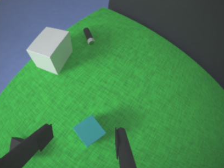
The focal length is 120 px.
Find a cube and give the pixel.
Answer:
(89, 131)

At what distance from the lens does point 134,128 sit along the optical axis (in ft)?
0.880

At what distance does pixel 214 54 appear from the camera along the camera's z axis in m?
0.381

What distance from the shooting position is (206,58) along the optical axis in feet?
1.388

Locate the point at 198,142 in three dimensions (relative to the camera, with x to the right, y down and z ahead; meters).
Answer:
(0.278, 0.185, 0.271)

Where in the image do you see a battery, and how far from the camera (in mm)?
[89, 36], 343 mm

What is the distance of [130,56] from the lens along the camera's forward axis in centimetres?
36.0

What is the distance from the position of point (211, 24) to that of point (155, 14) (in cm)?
25.0

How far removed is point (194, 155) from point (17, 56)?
169.3 centimetres

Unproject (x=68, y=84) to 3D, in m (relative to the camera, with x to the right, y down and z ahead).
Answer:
(-0.113, 0.001, 0.289)

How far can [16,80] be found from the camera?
26.5cm

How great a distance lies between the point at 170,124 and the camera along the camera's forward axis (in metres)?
0.285

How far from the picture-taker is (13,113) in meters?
0.227

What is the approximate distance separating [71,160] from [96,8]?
2011mm

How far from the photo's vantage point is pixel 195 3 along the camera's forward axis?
29.0 cm

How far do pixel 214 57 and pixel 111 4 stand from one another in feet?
1.869

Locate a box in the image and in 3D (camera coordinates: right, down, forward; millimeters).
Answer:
(51, 49), at (-136, -78, 233)
